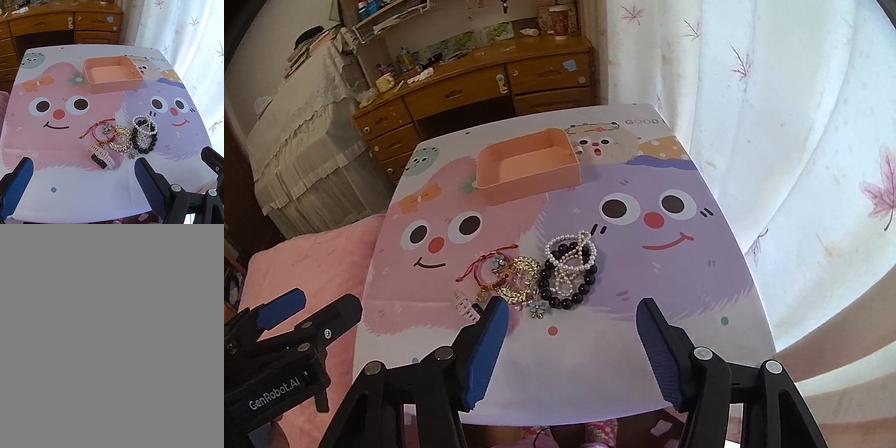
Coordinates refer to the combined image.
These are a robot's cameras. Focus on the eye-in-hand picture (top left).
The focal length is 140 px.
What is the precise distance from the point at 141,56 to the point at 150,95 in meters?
0.257

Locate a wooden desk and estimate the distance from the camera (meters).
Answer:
(46,23), 0.849 meters

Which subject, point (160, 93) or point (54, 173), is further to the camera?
point (160, 93)

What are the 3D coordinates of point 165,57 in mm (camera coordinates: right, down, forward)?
(294, -286, 696)

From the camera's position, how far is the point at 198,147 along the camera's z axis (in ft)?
1.386

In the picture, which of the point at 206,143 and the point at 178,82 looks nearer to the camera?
the point at 206,143

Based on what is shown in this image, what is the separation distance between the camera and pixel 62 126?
377 mm

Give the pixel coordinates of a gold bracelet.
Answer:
(120, 140)

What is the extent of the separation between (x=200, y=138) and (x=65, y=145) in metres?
0.456

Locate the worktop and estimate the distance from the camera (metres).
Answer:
(69, 194), 0.282 metres

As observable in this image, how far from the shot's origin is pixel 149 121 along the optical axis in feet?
1.401

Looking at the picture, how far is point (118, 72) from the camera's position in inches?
21.36

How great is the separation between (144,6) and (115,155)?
2.484 feet

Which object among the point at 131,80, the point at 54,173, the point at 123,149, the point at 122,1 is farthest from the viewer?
the point at 122,1

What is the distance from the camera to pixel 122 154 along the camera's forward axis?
365mm

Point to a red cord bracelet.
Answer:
(99, 130)

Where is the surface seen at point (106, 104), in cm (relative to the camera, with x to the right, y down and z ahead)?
(-1.6, -2.3, 44.7)

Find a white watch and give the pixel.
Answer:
(102,156)

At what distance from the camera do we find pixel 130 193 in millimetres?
312

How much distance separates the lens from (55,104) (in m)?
0.414

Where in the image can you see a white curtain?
[216,41]

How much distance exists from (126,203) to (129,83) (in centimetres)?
36.0

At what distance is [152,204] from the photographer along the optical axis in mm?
82
